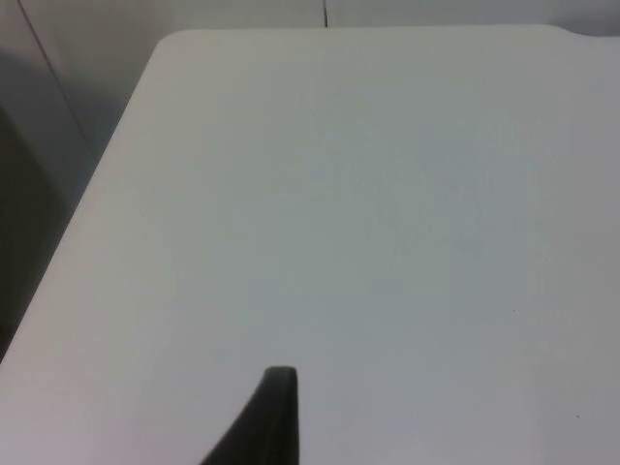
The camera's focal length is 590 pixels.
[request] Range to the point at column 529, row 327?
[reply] 17.9 inches
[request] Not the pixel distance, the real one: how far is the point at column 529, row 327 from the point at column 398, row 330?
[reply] 3.9 inches
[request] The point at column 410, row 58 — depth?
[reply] 27.4 inches
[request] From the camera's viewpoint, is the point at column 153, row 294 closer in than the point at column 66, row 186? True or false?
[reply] true
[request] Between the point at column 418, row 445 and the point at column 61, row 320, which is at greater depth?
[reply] the point at column 61, row 320
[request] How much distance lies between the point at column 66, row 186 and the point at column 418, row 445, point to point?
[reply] 32.0 inches
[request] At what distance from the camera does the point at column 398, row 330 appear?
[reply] 18.1 inches
